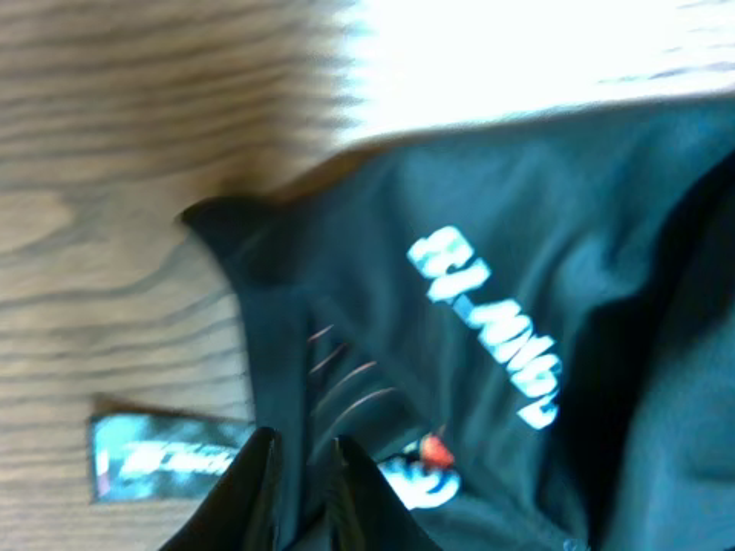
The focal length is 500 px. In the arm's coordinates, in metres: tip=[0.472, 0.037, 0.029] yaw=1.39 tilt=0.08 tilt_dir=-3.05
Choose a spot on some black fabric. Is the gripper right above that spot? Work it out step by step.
Black fabric: at (623, 221)
Going straight down, the gripper lands at: (306, 364)
Error right in the image ≈ 0.072 m
Error up in the image ≈ 0.036 m
Image right, in the arm's axes = (cos(yaw), sin(yaw)) = (cos(1.39), sin(1.39)) = (0.180, 0.984)
Image up, in the arm's axes = (-sin(yaw), cos(yaw)) = (-0.984, 0.180)
Move = error right × image right + error up × image up = 0.072 × (0.180, 0.984) + 0.036 × (-0.984, 0.180) = (-0.022, 0.077) m
New position = tip + move = (0.472, 0.037) + (-0.022, 0.077) = (0.450, 0.114) m
Distance to move = √((-0.022)² + 0.077²) = 0.080 m
Lined up (within 0.02 m)? 0.080 ≥ 0.02, so no
